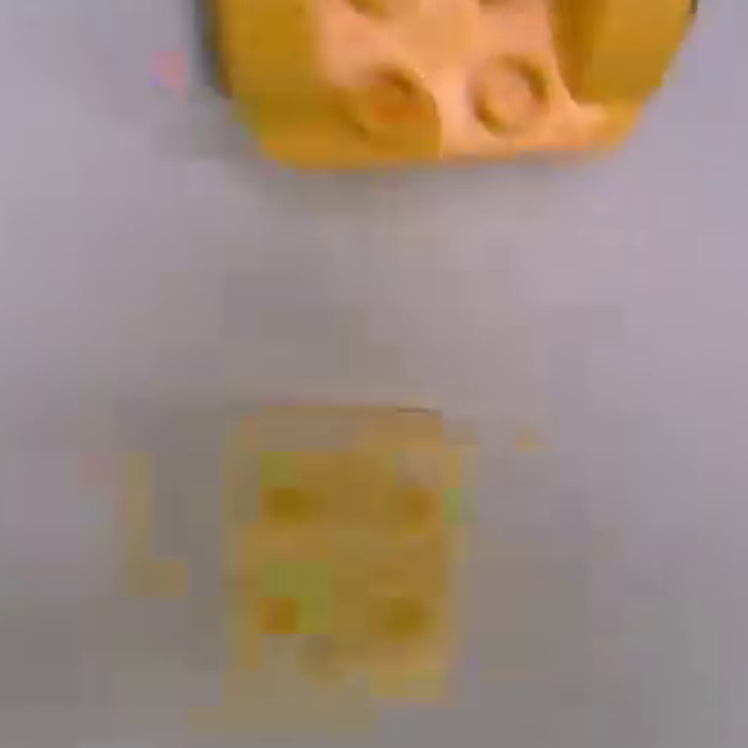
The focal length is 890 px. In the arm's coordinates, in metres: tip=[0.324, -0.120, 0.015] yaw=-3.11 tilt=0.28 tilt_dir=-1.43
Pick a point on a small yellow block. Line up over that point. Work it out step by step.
Small yellow block: pixel (345, 559)
Spot straight below the gripper: (363, 561)
Error right in the picture: about -0.003 m
Error up in the picture: about 0.000 m
Picture right, in the arm's axes = (cos(yaw), sin(yaw)) = (cos(-3.11), sin(-3.11)) = (-1.000, -0.032)
Picture up, in the arm's axes = (-sin(yaw), cos(yaw)) = (0.032, -1.000)
Move = error right * picture right + error up * picture up = -0.003 * (-1.000, -0.032) + 0.000 * (0.032, -1.000) = (0.003, 0.000) m
New position = tip + move = (0.324, -0.120) + (0.003, 0.000) = (0.327, -0.120) m
Length of the move = sqrt(0.003^2 + 0.000^2) = 0.003 m
Lined up already (within 0.02 m)? 0.003 < 0.02, so yes
